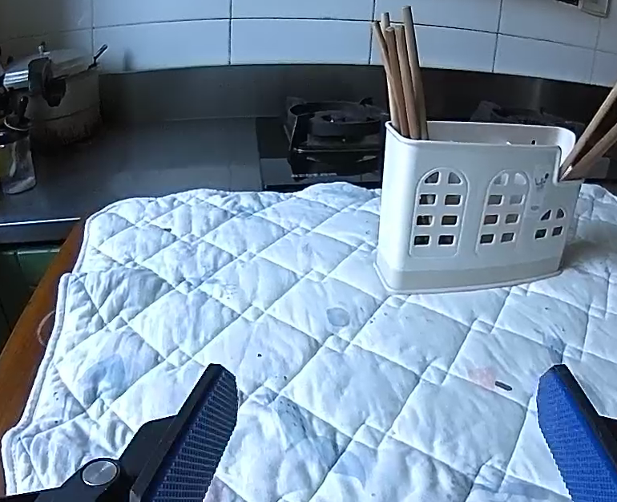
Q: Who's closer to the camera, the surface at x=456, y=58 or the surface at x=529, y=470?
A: The surface at x=529, y=470
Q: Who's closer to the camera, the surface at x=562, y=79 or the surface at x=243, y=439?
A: The surface at x=243, y=439
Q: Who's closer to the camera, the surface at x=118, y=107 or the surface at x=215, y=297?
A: The surface at x=215, y=297
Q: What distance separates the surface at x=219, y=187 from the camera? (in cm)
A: 72.3 cm
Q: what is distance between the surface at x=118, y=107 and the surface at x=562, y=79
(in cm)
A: 114.8 cm
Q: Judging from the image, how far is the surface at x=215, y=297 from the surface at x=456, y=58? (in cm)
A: 97.0 cm
